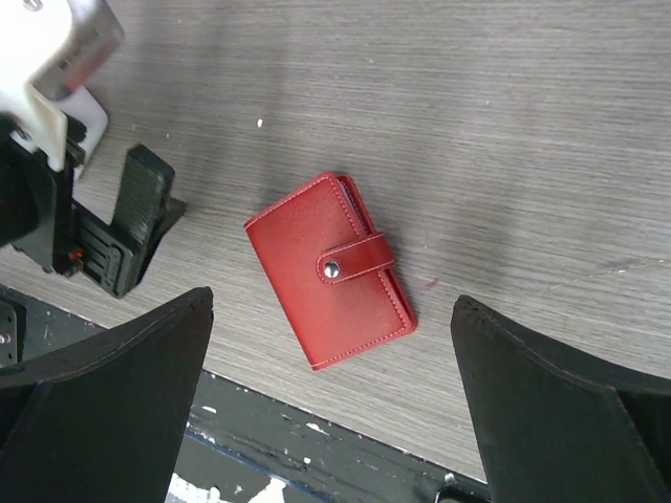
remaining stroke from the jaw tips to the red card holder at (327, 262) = 2.5in
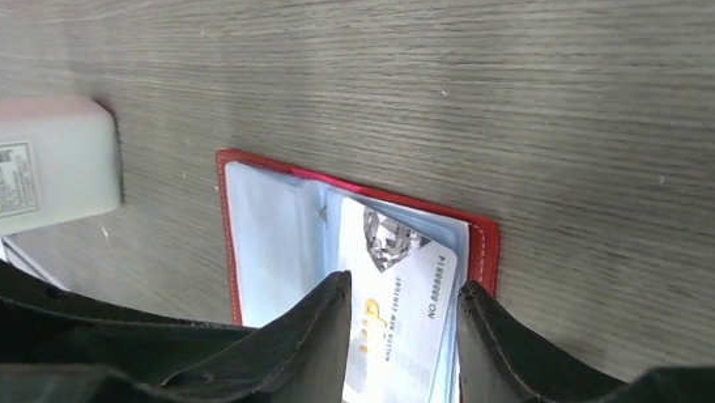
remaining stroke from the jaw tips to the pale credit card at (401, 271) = 1.0in
